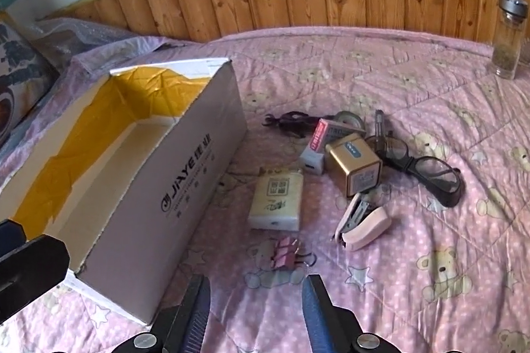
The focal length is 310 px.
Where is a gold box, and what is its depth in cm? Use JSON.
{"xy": [354, 165], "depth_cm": 30.7}
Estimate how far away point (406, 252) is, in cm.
28.1
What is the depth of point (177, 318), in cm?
9.1
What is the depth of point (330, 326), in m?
0.086
